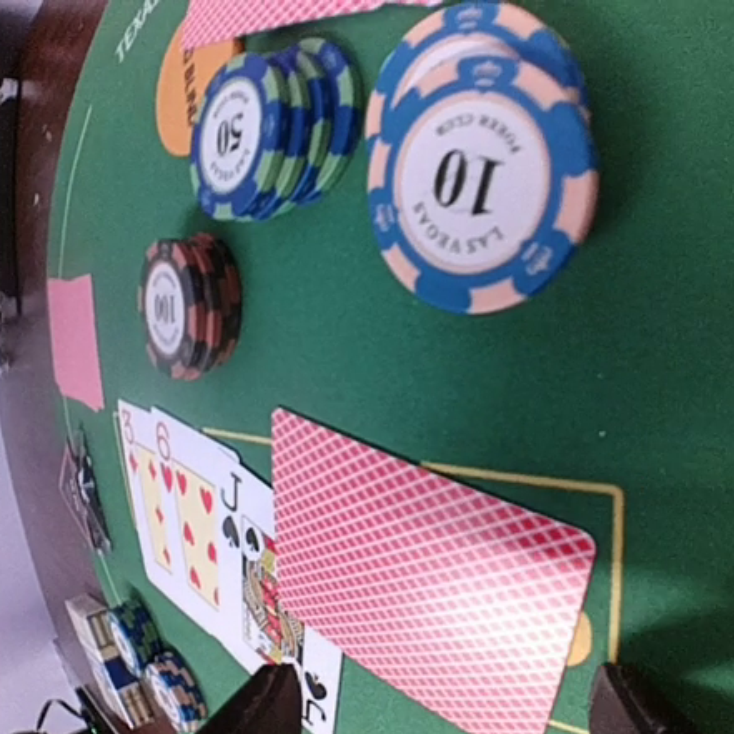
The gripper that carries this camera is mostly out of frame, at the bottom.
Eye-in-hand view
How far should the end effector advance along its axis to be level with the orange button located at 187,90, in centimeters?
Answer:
10.4 centimeters forward.
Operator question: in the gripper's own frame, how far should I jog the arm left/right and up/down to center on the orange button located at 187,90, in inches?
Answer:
Go 3.0 inches to the left and 4.5 inches up.
